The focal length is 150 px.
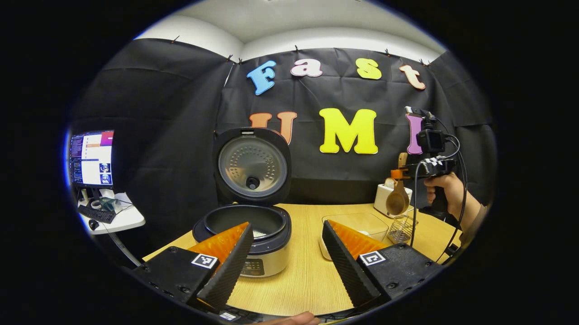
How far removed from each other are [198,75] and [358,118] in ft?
3.65

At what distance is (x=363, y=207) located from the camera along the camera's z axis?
68.7 centimetres

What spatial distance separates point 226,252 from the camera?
0.08m

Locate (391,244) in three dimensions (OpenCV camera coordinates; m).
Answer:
(0.336, 0.300, 0.305)

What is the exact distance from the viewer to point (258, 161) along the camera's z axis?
0.36 meters

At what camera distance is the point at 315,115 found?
0.76m

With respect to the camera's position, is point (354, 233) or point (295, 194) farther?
point (295, 194)

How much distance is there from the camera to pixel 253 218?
1.182ft

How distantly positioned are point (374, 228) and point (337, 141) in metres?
0.53

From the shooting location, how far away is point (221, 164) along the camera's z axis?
346mm

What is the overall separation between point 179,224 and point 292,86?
1280 mm

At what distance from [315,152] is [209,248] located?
29.23 inches

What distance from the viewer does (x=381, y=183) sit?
680mm

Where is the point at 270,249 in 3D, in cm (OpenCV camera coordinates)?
(-3.0, 16.0, 19.5)

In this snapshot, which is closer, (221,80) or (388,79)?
(388,79)

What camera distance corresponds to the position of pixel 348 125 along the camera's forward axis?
27.85 inches

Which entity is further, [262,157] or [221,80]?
[221,80]

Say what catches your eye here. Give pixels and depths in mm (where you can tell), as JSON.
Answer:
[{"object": "clear rice container", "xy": [357, 223]}, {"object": "rice cooker", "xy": [258, 234]}, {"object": "white toaster", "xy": [382, 197], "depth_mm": 596}, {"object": "wire chopstick holder", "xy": [400, 229]}]
